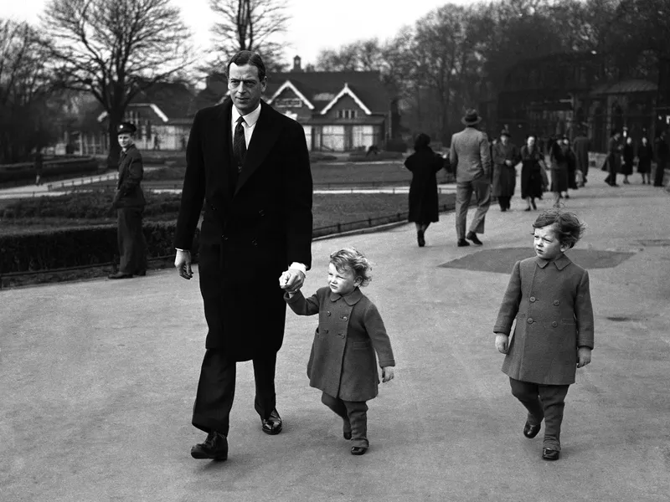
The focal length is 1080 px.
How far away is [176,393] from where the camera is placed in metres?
6.77

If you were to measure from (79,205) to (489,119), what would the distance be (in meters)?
57.7

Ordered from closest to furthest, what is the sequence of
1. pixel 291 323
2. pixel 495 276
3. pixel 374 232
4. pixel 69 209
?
pixel 291 323
pixel 495 276
pixel 374 232
pixel 69 209

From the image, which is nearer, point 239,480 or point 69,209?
point 239,480

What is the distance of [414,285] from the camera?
11.4 m

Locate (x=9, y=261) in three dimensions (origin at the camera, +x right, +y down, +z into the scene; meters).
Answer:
(-4.37, 0.14, 14.48)

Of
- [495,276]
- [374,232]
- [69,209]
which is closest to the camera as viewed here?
[495,276]

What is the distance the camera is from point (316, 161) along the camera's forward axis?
228ft

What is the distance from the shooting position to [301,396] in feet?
22.0

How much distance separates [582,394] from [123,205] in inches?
278

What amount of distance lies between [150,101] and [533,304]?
2399 inches

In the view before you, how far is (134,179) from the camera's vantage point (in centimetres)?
1238

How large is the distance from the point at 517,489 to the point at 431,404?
160 cm

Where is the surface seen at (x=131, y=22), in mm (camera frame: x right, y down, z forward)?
(-11359, -12811, 60375)

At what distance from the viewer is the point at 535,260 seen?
5.71 meters

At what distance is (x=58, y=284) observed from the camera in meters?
12.4

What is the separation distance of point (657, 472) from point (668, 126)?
2867cm

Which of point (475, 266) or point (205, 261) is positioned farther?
point (475, 266)

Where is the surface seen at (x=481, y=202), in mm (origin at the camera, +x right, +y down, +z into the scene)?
(2130, -710, 15641)

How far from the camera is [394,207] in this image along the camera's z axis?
25641 mm

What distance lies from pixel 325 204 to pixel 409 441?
2153 cm

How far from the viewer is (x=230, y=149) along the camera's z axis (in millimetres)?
5492

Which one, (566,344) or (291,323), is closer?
(566,344)
